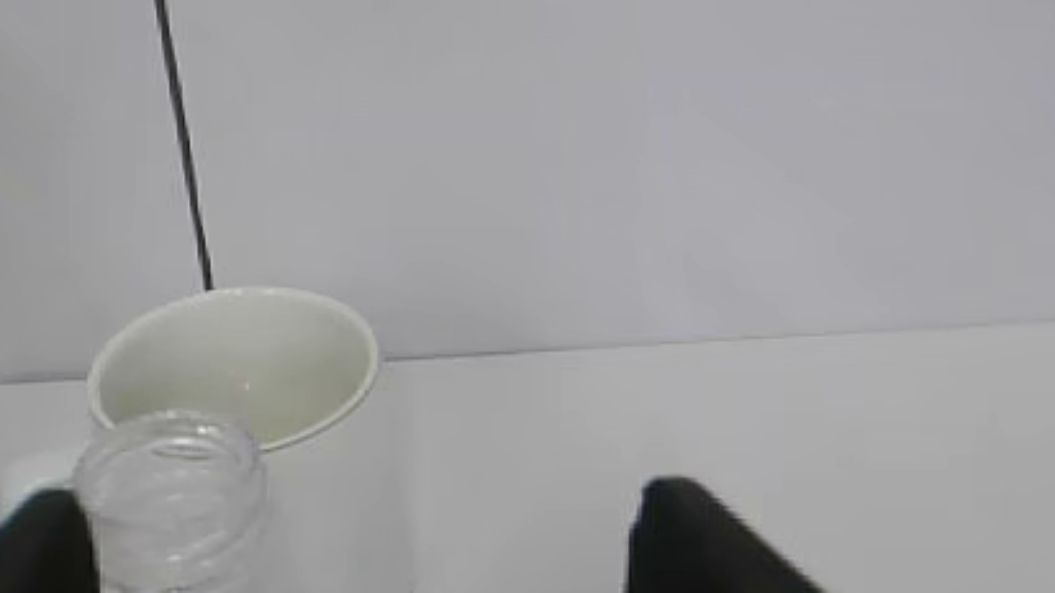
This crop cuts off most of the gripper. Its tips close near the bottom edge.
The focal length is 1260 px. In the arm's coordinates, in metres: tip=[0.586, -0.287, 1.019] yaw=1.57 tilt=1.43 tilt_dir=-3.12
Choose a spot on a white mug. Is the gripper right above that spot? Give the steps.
White mug: pixel (283, 363)
Where the gripper would land: below the picture
Error right in the picture ≈ -0.038 m
Error up in the picture ≈ 0.227 m
Picture right, in the arm's axes = (cos(yaw), sin(yaw)) = (cos(1.57), sin(1.57)) = (0.001, 1.000)
Picture up, in the arm's axes = (-sin(yaw), cos(yaw)) = (-1.000, 0.001)
Move = error right × picture right + error up × picture up = -0.038 × (0.001, 1.000) + 0.227 × (-1.000, 0.001) = (-0.227, -0.038) m
New position = tip + move = (0.586, -0.287) + (-0.227, -0.038) = (0.359, -0.325) m
Distance to move = √((-0.227)² + (-0.038)²) = 0.230 m
Lined up (within 0.02 m)? 0.230 ≥ 0.02, so no
